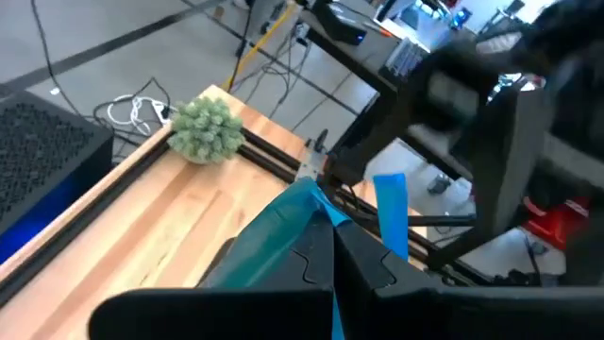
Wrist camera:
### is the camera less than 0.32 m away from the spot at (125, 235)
no

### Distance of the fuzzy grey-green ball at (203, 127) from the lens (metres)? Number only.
0.592

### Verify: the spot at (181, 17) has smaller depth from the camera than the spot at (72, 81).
no

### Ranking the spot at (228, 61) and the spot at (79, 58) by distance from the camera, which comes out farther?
spot at (228, 61)

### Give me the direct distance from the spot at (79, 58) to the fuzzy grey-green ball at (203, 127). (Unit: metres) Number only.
1.647

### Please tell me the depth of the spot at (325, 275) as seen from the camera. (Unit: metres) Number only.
0.062

